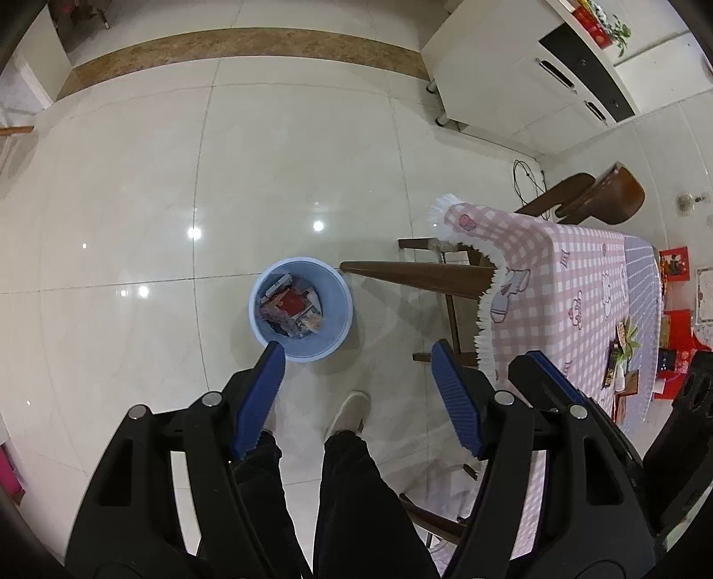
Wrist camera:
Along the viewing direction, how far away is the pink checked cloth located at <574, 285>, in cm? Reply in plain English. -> The depth is 27.7 centimeters.
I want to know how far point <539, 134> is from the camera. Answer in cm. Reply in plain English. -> It's about 110.4 centimeters away.
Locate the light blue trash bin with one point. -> <332, 328>
